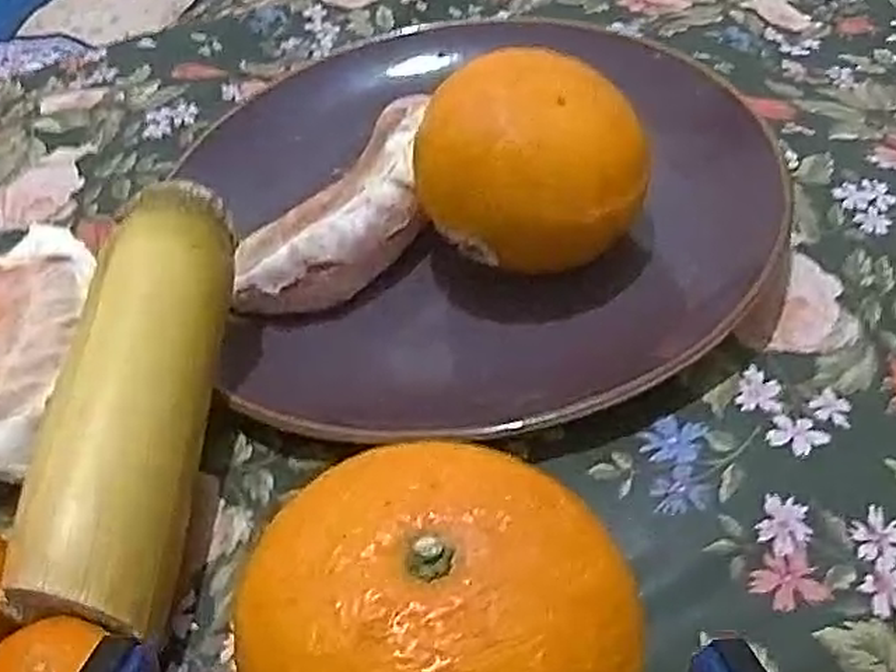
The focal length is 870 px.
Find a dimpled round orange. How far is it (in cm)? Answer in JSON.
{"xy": [438, 639], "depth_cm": 11.5}
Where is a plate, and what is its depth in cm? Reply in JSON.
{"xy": [585, 352], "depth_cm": 21.2}
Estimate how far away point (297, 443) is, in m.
0.206
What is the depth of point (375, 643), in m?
0.115
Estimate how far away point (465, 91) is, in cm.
21.5
